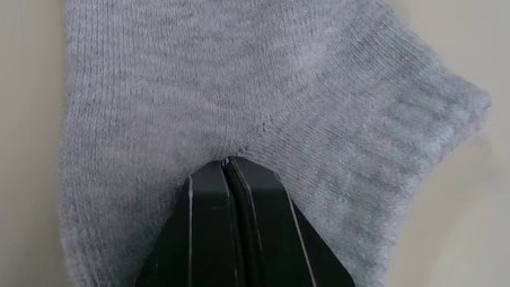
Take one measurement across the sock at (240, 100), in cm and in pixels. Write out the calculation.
Actual span ≈ 8.7 cm
Endpoints: (67, 105), (483, 93)
Apparent span = √((483 − 67)² + (105 − 93)²) = 416 px
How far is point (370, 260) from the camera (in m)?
0.086
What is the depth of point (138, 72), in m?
0.098
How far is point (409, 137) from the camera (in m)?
0.090
